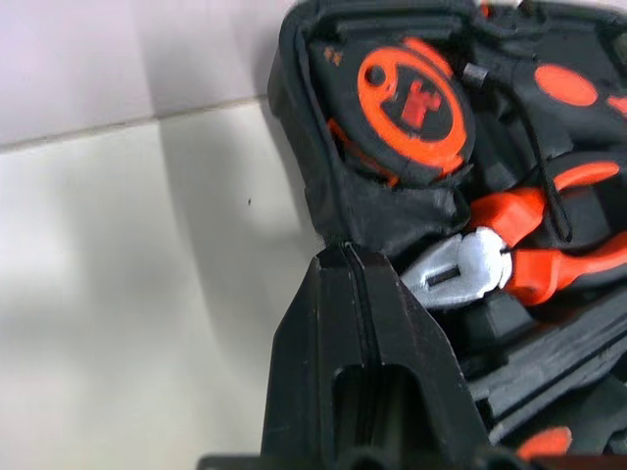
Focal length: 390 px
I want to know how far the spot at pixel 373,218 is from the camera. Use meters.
0.110m

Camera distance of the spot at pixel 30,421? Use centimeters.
9.1cm

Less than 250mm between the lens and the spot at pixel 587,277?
Yes

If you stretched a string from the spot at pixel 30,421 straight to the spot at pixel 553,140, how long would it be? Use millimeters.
174mm

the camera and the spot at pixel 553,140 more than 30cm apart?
No

